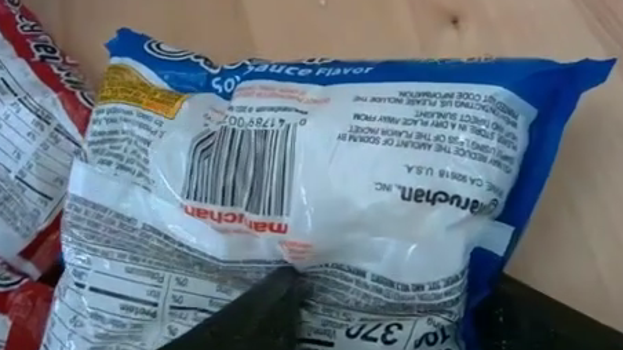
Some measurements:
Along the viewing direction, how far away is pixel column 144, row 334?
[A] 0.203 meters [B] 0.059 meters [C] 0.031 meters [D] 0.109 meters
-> D
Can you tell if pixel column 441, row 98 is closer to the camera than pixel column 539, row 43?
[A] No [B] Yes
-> B
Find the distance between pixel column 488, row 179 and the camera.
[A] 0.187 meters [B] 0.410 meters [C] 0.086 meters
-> C
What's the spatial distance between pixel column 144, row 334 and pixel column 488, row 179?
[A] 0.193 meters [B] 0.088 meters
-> B
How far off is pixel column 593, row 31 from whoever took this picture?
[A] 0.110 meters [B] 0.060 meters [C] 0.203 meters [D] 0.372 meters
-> A
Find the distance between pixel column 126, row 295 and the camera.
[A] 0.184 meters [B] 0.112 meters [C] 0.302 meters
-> B
